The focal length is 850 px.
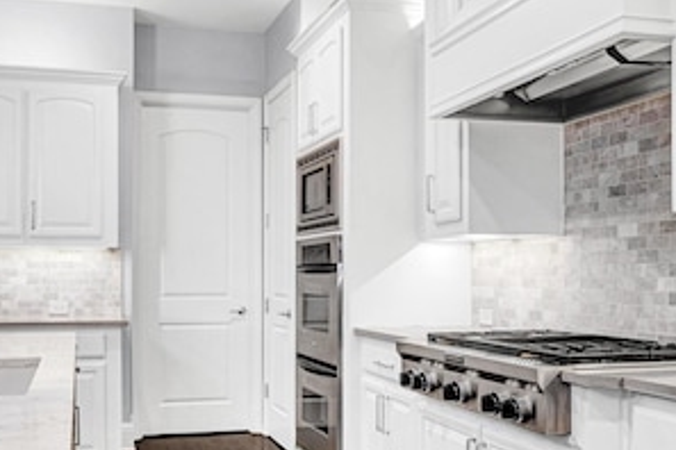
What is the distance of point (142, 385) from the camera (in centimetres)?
547

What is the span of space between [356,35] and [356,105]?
1.09ft

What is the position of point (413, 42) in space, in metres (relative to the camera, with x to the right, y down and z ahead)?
(0.35, -0.87, 4.25)

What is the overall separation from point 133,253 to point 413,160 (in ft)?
6.95

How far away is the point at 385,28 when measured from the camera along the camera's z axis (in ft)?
13.8

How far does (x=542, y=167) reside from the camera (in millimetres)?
3555

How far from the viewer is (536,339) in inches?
116

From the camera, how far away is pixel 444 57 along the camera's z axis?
3.29 metres

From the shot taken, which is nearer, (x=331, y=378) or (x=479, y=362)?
(x=479, y=362)

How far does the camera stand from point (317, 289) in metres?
4.41

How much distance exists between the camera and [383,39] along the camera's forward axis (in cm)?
420

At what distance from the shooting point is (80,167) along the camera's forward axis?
15.7 feet

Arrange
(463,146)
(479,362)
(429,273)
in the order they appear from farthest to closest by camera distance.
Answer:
(429,273) → (463,146) → (479,362)

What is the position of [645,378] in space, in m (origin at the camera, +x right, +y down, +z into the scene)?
(0.73, 0.37, 2.10)

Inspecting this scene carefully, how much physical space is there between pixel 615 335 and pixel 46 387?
6.97 ft

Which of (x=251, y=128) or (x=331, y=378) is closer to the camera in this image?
(x=331, y=378)

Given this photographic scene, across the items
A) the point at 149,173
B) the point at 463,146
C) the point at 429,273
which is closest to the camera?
the point at 463,146

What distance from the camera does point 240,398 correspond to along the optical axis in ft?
18.7

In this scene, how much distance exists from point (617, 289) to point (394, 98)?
151 cm

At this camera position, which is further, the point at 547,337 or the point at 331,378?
the point at 331,378

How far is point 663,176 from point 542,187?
2.12 feet

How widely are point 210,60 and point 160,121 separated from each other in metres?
0.55

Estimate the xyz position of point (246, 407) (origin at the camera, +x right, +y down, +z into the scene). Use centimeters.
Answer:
(-63, 126, 572)
